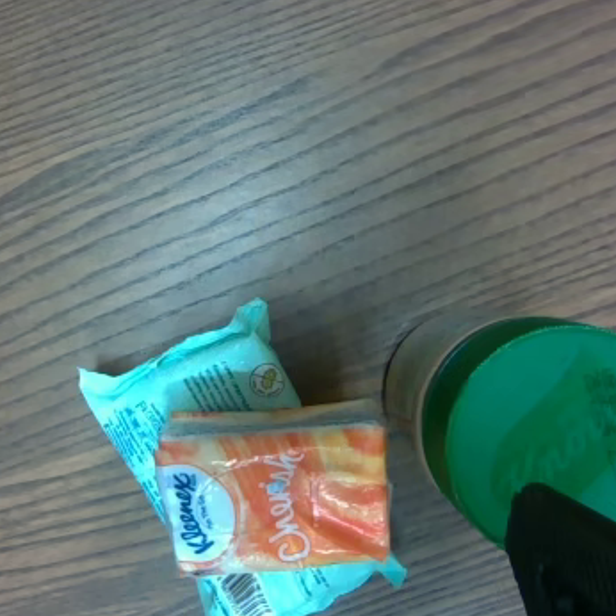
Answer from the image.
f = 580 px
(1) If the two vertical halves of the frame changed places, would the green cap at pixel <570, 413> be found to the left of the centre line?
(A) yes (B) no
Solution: (A)
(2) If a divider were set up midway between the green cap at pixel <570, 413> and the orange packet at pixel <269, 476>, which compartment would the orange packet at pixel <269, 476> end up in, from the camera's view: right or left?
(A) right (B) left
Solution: (B)
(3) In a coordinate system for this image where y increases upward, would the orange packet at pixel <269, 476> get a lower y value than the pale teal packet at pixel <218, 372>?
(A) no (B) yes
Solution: (B)
